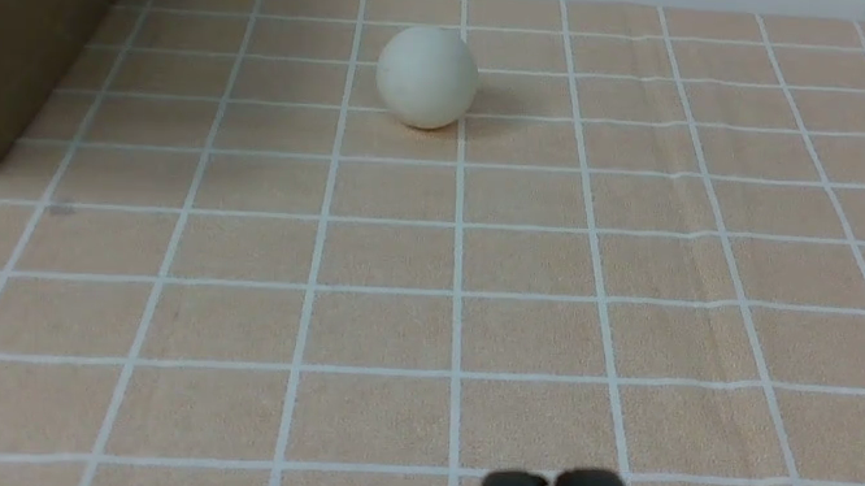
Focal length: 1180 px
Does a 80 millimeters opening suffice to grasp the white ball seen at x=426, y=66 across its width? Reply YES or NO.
YES
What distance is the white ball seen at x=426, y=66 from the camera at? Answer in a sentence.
In camera coordinates, the white ball seen at x=426, y=66 has a depth of 450 millimeters.
